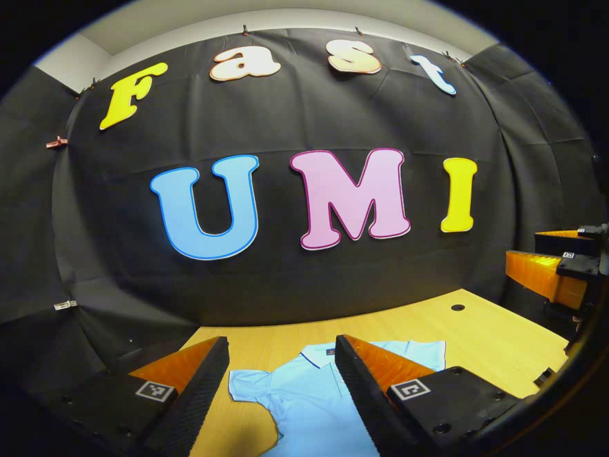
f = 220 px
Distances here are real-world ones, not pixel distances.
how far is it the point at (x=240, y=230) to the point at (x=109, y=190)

522 millimetres

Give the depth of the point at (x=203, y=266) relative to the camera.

Looks like 633 millimetres.

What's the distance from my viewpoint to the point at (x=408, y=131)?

The camera is 634 millimetres from the point at (x=408, y=131).

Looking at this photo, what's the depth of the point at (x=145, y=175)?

About 558 millimetres.

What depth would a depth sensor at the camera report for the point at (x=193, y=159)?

576 millimetres or so.

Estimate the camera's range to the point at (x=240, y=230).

Around 622 millimetres.

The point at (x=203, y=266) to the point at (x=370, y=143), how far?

About 694 millimetres.

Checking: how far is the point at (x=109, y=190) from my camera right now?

Close to 537 millimetres.

